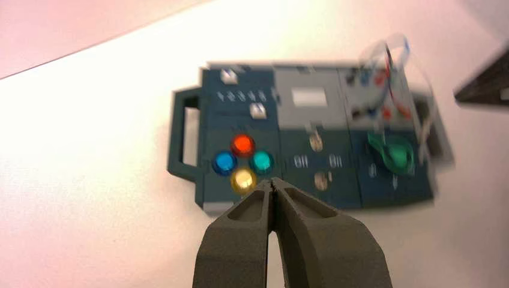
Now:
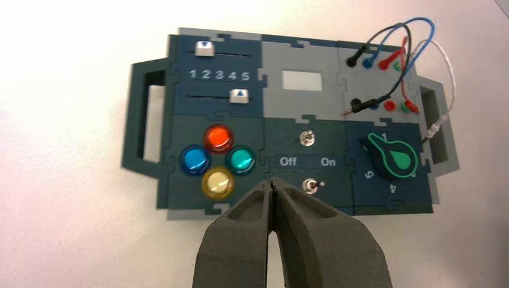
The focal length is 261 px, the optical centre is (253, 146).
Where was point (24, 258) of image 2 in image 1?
[88, 252]
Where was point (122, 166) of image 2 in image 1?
[168, 169]
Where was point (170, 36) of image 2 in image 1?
[201, 69]
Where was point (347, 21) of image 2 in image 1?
[347, 50]
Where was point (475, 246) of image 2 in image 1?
[491, 244]
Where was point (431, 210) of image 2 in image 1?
[432, 201]
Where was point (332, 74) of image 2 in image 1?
[334, 92]
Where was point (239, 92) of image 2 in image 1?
[259, 110]
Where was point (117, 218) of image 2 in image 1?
[160, 219]
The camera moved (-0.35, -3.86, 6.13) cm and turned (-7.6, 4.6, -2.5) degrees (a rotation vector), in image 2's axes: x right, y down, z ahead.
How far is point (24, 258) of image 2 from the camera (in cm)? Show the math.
Same point in image 1: (88, 252)
Lens distortion: small
With the camera's turn undone = (88, 252) rotated by (7.6, -4.6, 2.5) degrees = (61, 210)
Disparity in y = 210 - 258 = -48 px
Pixels from centre = 210 - 146 = 64 px
Depth = (focal length × move down - pixels from centre × move ahead) / disparity = (261 × (-3.86) - 64 × 6.13) / (-48) = (-1007.46 - 392.32) / (-48) = -1399.78 / (-48) = 29.2 cm
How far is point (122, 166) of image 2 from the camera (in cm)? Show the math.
Same point in image 1: (168, 169)
Lens distortion: small
With the camera's turn undone = (168, 169) rotated by (7.6, -4.6, 2.5) degrees = (144, 130)
Disparity in y = 130 - 166 = -36 px
Pixels from centre = 130 - 146 = -16 px
Depth = (focal length × move down - pixels from centre × move ahead) / disparity = (261 × (-3.86) - (-16) × 6.13) / (-36) = (-1007.46 - (-98.08)) / (-36) = -909.38 / (-36) = 25.3 cm
